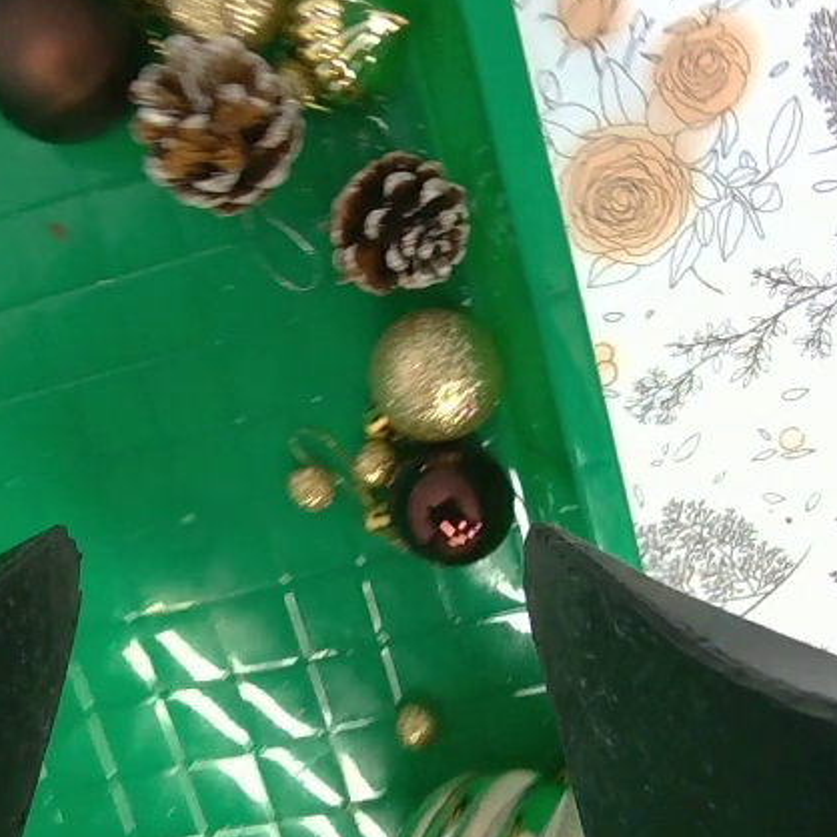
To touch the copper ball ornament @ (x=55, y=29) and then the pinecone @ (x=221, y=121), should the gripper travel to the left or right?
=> Right
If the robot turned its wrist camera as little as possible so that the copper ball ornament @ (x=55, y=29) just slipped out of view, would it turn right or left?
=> Right
